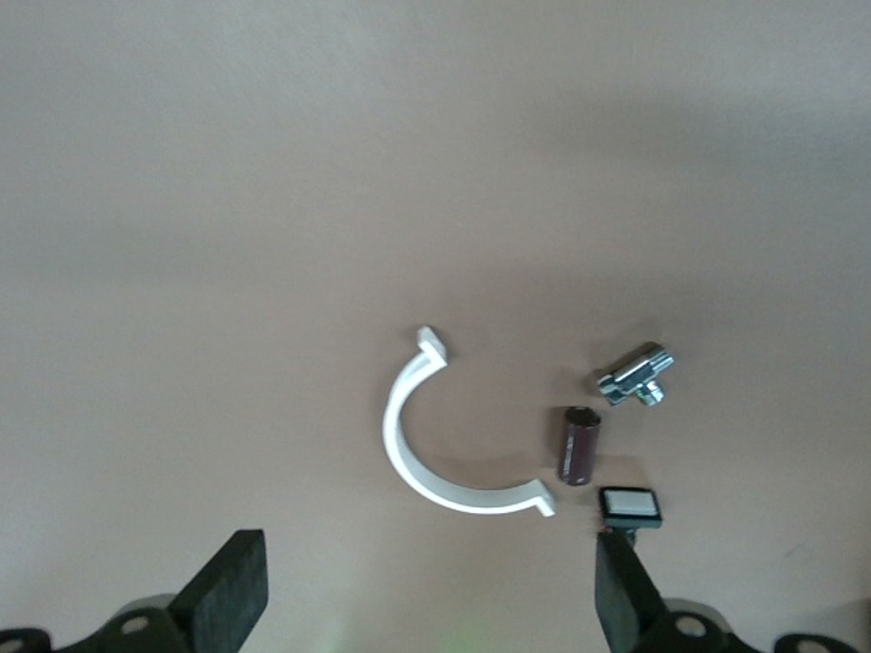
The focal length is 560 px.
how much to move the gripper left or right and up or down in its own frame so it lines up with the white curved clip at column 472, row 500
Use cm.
right by 1.5 cm, down by 9.7 cm
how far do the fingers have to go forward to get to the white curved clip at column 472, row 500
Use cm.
about 32.0 cm
